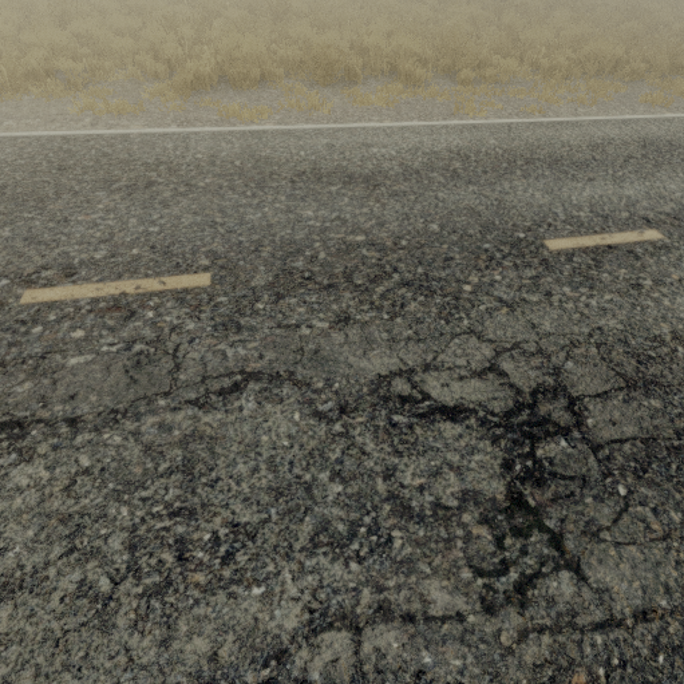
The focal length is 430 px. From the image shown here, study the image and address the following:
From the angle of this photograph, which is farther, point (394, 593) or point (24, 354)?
point (24, 354)

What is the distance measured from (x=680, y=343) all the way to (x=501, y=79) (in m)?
7.84

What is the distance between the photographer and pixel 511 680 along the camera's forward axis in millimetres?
2177

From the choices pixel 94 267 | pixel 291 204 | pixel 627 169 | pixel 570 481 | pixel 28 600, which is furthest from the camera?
pixel 627 169

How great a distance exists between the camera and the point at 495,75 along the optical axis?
8730mm

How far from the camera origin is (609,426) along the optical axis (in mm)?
3068

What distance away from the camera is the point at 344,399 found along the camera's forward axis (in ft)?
10.4

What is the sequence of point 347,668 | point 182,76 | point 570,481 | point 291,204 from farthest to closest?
point 182,76 > point 291,204 > point 570,481 > point 347,668

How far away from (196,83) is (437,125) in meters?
4.43

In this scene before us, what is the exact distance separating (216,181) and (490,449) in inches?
171

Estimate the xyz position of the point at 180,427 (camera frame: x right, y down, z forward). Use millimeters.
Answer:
(-1081, 573, 3007)

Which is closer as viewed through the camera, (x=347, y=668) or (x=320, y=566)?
(x=347, y=668)

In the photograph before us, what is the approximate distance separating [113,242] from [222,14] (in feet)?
32.3

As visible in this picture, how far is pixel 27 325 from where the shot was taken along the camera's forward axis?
11.7 feet

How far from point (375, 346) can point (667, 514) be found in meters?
2.28

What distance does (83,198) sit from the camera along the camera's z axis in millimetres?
4851

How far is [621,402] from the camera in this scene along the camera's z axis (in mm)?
3200

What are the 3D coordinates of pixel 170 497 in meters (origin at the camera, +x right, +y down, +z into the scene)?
(-1.03, 0.94, 2.72)

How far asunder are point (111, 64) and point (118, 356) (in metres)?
7.44

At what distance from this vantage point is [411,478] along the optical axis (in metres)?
2.81

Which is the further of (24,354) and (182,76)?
(182,76)

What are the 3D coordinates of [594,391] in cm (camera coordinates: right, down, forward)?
(200, 39, 326)

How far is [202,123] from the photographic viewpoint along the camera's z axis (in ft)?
22.4
